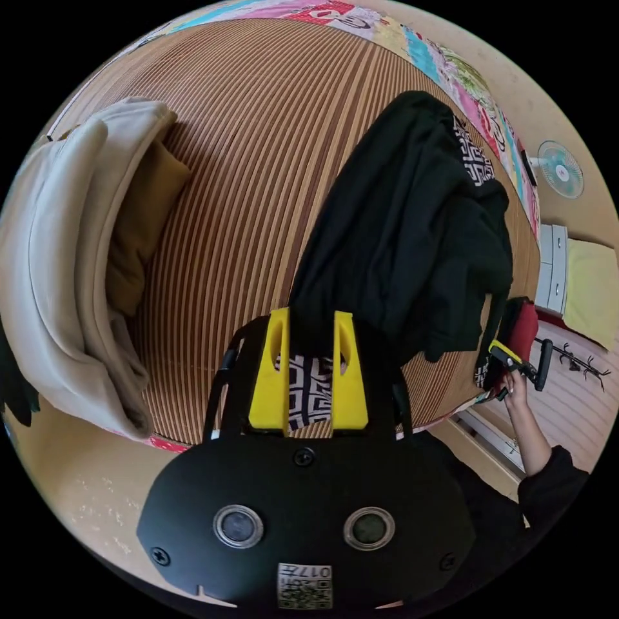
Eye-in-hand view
Prompt: For this image, determine the depth of point (461,368). I need it in metres.
Response: approx. 0.266m

Prompt: Say the depth of point (349,166). I need it in metres.
Response: approx. 0.121m

Prompt: Depth of point (329,227) from the viewer? I need it in metres.
Response: approx. 0.131m

